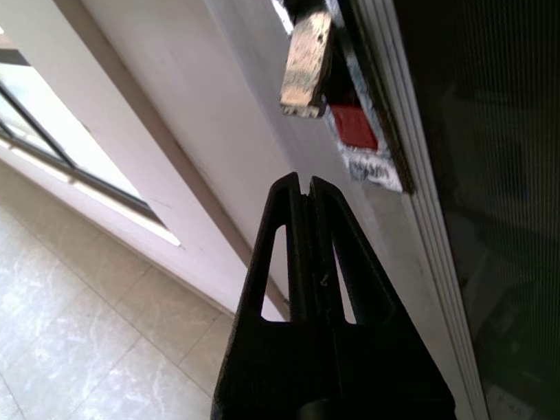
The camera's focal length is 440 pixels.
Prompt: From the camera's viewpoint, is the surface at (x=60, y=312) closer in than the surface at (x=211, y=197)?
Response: no

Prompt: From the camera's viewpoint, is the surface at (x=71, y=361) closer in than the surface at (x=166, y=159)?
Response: no

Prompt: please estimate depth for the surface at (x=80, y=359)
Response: 2.14 m from the camera.

